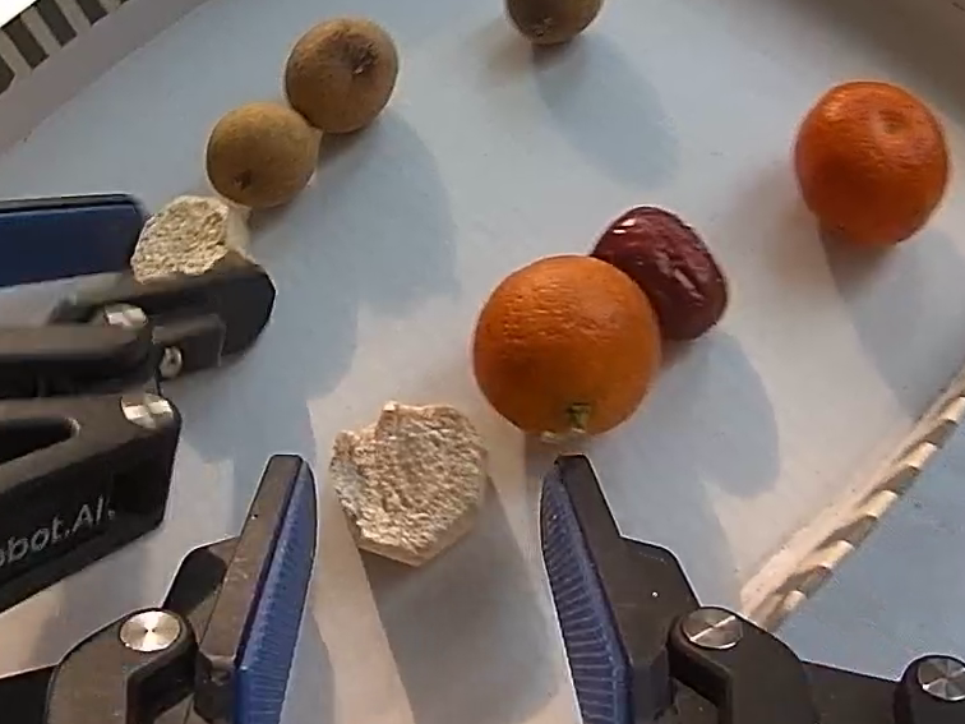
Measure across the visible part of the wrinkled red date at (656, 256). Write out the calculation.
True size ≈ 2.7 cm
Edge pixels: (621, 217), (715, 323)
Apparent size = √((715 - 621)² + (323 - 217)²) = 142 px
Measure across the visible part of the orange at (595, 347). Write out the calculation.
True size ≈ 3.2 cm
Edge pixels: (474, 347), (661, 347)
Apparent size = 661 - 474 = 187 px
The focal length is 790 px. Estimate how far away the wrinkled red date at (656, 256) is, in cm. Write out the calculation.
Distance from the camera = focal length · true size / apparent size = 790 · 2.7 / 142 = 15.0 cm
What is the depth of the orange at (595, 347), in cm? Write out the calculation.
Distance from the camera = focal length · true size / apparent size = 790 · 3.2 / 187 = 13.5 cm
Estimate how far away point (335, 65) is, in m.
0.174
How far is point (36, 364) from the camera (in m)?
0.099
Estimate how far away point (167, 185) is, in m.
0.197
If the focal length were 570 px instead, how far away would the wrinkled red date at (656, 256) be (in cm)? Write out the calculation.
Distance from the camera = focal length · true size / apparent size = 570 · 2.7 / 142 = 10.8 cm
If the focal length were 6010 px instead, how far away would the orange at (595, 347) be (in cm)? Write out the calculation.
Distance from the camera = focal length · true size / apparent size = 6010 · 3.2 / 187 = 102.8 cm
